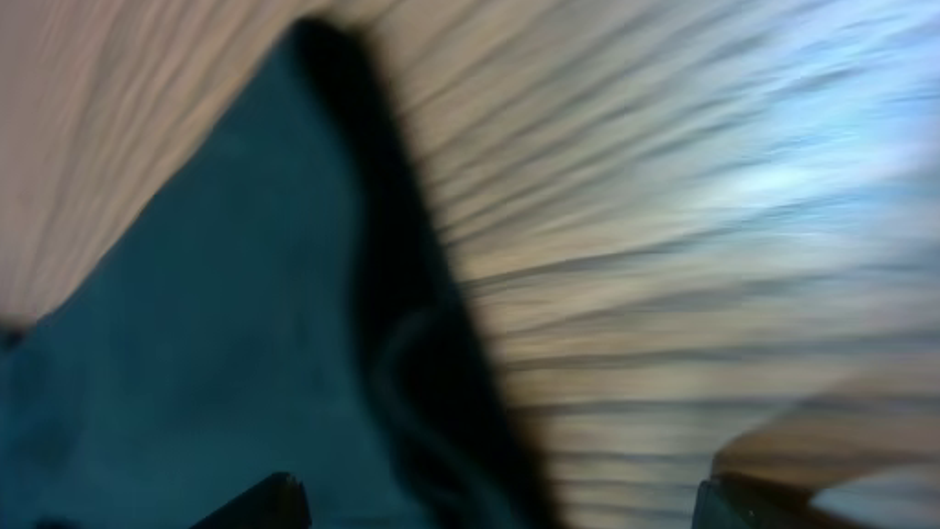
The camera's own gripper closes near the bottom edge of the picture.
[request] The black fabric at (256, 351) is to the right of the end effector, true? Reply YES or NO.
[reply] NO
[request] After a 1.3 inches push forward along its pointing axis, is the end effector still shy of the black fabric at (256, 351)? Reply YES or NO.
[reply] YES
